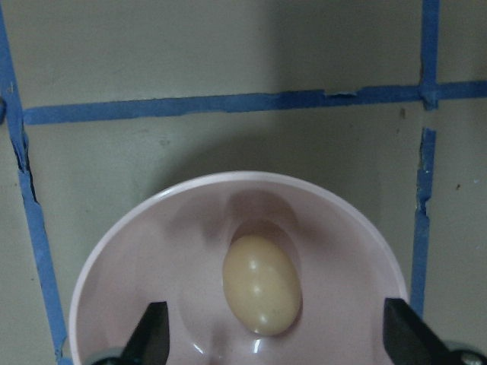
Q1. What move do the gripper fingers need, in their own frame, to reach the egg at (261, 281), in cm? Roughly is fine. Format: JSON Use signs: + is right and up and forward.
A1. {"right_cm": 0, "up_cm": 0, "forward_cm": 3}

